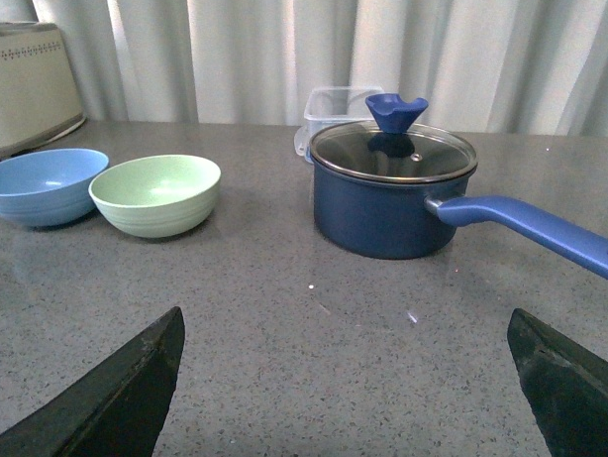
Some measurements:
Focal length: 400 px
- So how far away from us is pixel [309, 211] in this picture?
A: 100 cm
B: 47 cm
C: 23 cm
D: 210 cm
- B: 47 cm
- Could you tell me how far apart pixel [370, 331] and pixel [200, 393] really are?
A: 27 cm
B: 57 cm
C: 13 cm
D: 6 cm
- C: 13 cm
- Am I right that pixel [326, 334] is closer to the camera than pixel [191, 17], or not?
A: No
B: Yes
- B: Yes
